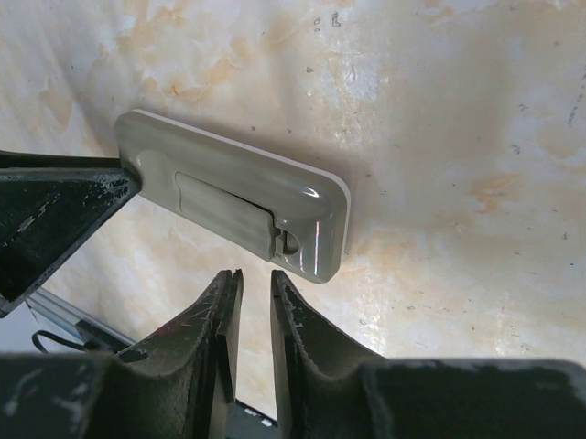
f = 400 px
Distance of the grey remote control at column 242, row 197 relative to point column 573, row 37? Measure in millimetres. They're about 113 mm apart.
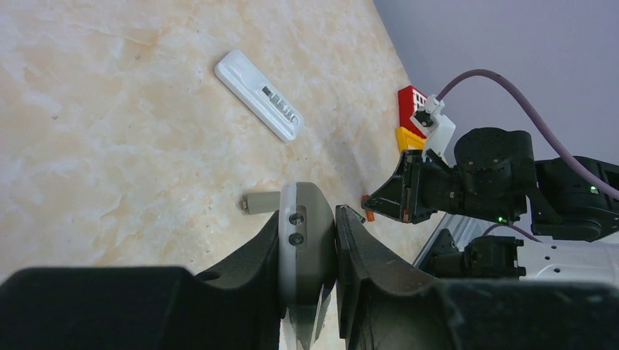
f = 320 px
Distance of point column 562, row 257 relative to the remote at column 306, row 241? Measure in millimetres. They're about 488 mm apart.
